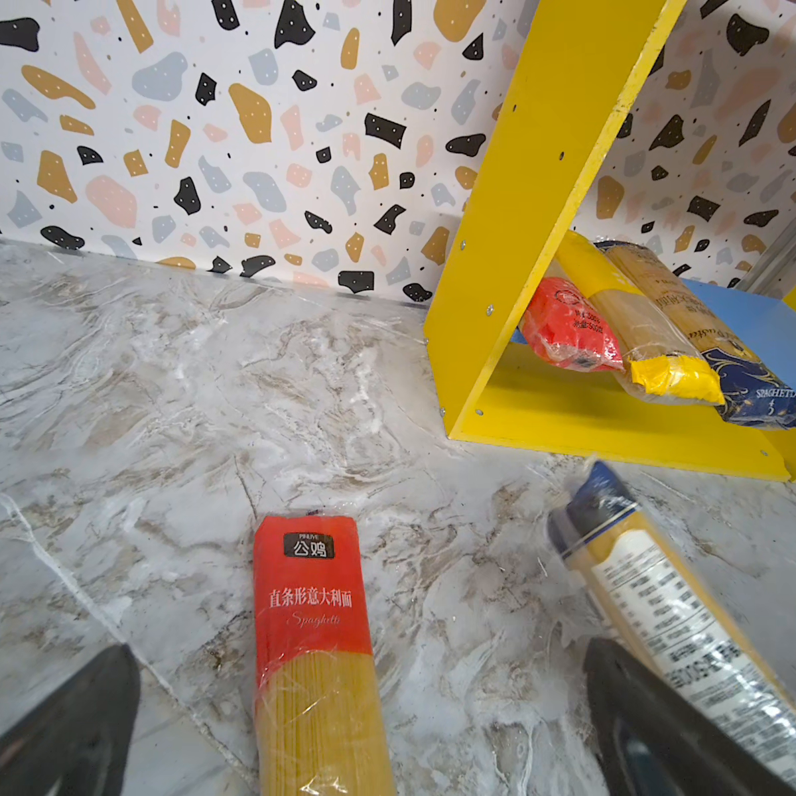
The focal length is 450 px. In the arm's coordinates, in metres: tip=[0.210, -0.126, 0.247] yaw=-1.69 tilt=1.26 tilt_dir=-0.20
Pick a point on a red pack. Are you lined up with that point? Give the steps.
Red pack: pixel (569, 335)
Going straight down, the gripper lands: below the picture
Error right in the picture ≈ 0.190 m
Error up in the picture ≈ 0.266 m
Picture right, in the arm's axes = (cos(yaw), sin(yaw)) = (cos(-1.69), sin(-1.69)) = (-0.119, -0.993)
Picture up, in the arm's axes = (-sin(yaw), cos(yaw)) = (0.993, -0.119)
Move = error right · picture right + error up · picture up = 0.190 · (-0.119, -0.993) + 0.266 · (0.993, -0.119) = (0.242, -0.220) m
Target = tip + move = (0.210, -0.126) + (0.242, -0.220) = (0.452, -0.346) m
Distance to move = √(0.242² + (-0.220)²) = 0.327 m
Lined up (within 0.02 m)? 0.327 ≥ 0.02, so no
